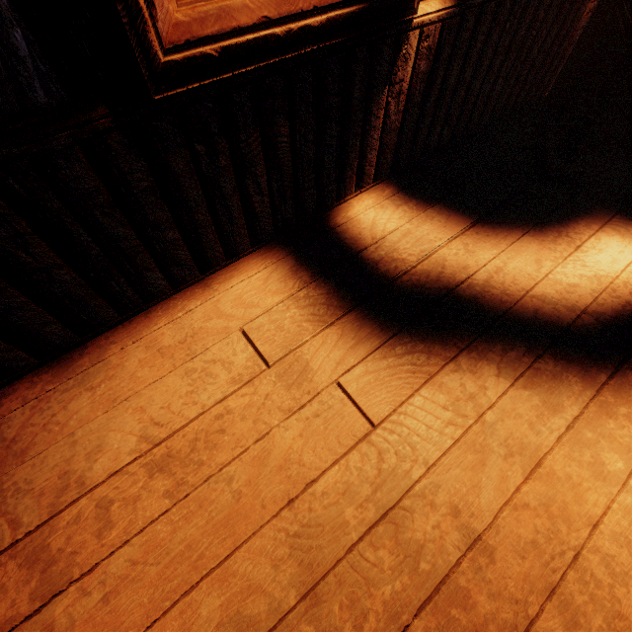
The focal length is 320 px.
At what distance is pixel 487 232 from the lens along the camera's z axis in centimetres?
188

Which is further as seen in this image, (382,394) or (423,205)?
(423,205)

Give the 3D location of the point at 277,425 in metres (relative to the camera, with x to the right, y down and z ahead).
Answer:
(-0.16, 0.45, 1.29)

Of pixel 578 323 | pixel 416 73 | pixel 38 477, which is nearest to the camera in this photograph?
pixel 38 477

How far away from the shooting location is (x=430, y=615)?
0.99m

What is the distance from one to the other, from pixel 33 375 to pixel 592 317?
2647 millimetres

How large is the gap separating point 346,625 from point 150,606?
24.4 inches

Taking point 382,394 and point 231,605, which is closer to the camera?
point 231,605

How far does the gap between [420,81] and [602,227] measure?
4.56 feet

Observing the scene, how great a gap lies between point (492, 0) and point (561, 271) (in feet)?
4.79

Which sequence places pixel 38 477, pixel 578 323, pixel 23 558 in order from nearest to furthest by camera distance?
1. pixel 23 558
2. pixel 38 477
3. pixel 578 323

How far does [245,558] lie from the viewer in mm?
1065

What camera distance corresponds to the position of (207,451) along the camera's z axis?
1.24 m

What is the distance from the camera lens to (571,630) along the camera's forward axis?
3.19 ft

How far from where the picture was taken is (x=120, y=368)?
143 cm

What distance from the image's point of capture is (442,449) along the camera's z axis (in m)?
1.25

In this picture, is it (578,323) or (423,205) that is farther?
(423,205)

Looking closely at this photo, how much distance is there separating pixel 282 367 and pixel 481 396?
870mm

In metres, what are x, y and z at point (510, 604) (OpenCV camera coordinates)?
(0.62, 0.92, 1.00)

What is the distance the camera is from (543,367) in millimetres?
1426

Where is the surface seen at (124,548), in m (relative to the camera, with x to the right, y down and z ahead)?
(-0.65, 0.79, 1.08)

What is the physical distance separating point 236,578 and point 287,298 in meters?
1.12

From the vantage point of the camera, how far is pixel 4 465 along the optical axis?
3.99ft
